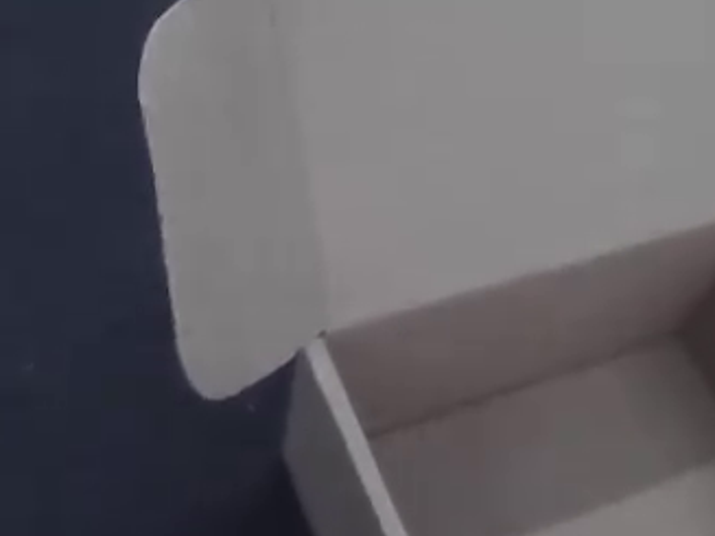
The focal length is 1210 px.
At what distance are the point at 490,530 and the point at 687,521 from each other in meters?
0.077

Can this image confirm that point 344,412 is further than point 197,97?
Yes

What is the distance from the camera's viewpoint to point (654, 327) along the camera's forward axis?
44.5 centimetres

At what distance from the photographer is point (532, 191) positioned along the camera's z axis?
1.167 feet

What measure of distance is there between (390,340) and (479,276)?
3.3 cm

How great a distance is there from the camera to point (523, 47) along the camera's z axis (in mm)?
349

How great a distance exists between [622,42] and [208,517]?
8.22 inches

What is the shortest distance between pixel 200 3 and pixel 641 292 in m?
0.204

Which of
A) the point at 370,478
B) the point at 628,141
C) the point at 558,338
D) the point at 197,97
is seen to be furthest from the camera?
the point at 558,338

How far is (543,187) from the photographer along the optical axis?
1.171 ft

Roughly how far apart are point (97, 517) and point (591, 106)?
0.213m

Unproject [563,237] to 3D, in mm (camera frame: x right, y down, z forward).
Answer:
(62, -9, 361)

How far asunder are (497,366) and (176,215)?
7.10 inches

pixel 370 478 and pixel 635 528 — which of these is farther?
pixel 635 528

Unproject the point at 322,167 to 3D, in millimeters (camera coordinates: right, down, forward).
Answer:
(-10, -28, 335)

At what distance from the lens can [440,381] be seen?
40.6 centimetres

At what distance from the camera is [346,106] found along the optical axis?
0.335 metres

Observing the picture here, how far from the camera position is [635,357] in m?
0.459

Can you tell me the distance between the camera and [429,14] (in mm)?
339

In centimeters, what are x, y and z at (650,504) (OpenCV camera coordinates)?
(10.8, 8.7, 42.7)

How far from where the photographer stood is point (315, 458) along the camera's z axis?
0.371 metres

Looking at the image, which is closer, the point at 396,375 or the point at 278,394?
the point at 396,375

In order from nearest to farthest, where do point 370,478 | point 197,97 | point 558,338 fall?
1. point 197,97
2. point 370,478
3. point 558,338
